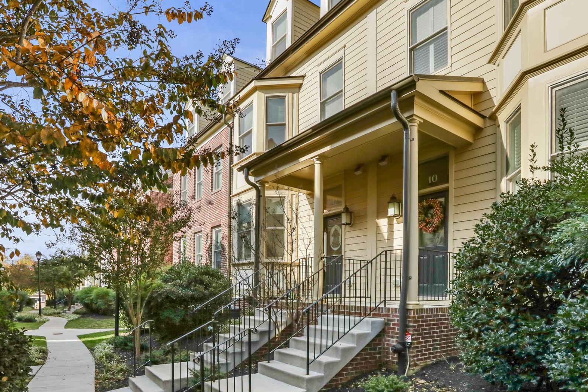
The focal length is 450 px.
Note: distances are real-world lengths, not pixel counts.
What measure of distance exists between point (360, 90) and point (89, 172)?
300 inches

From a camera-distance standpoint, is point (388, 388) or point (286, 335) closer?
point (388, 388)

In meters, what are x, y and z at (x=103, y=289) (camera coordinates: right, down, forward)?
(-9.49, 4.65, 22.33)

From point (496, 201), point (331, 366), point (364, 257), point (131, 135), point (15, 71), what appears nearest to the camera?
point (15, 71)

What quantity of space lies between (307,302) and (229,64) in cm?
458

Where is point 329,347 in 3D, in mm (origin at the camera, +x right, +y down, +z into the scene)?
(508, 2143, 6252)

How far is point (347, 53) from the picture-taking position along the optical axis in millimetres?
10971

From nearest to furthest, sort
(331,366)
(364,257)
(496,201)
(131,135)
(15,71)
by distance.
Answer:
(15,71)
(131,135)
(331,366)
(496,201)
(364,257)

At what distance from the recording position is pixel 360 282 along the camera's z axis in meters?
7.51

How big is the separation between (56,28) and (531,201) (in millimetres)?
5629

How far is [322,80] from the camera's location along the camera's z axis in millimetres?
11817

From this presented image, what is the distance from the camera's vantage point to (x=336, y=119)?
8065mm

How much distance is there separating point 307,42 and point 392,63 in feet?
11.0

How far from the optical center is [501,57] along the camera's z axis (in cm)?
720

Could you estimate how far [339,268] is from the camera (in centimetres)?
1065

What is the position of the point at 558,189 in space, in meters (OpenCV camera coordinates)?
(2.48, -0.06, 4.14)

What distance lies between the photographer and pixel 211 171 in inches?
659

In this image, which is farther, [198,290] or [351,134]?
[198,290]

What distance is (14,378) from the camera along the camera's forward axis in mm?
4504

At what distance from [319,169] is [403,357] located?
161 inches

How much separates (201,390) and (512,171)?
5.55 meters

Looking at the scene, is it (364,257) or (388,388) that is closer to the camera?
(388,388)

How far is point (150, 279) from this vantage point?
34.4 ft
